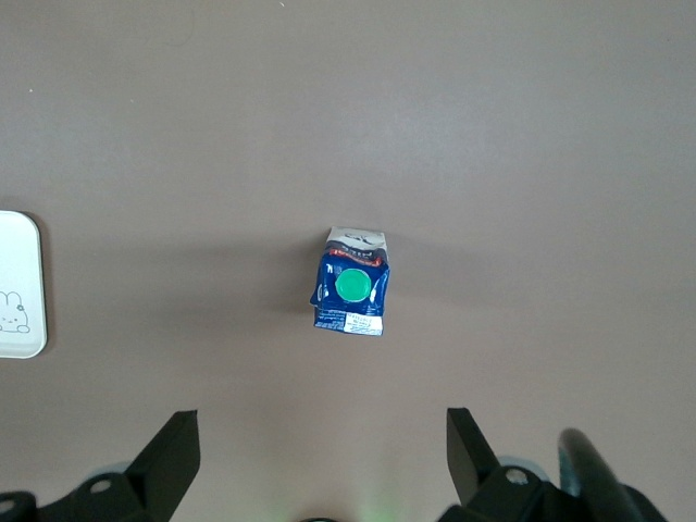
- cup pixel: cup not found
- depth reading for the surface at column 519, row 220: 60 centimeters
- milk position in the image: column 351, row 282
